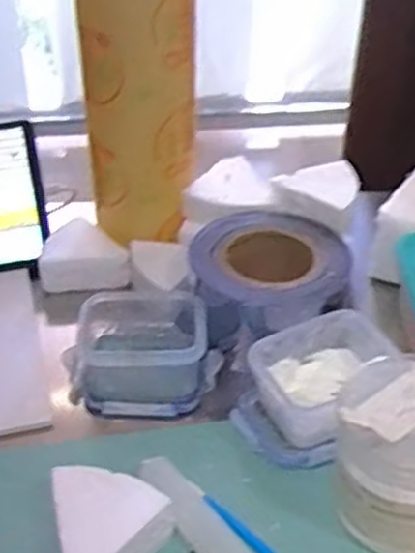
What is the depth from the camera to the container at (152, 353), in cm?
61.9
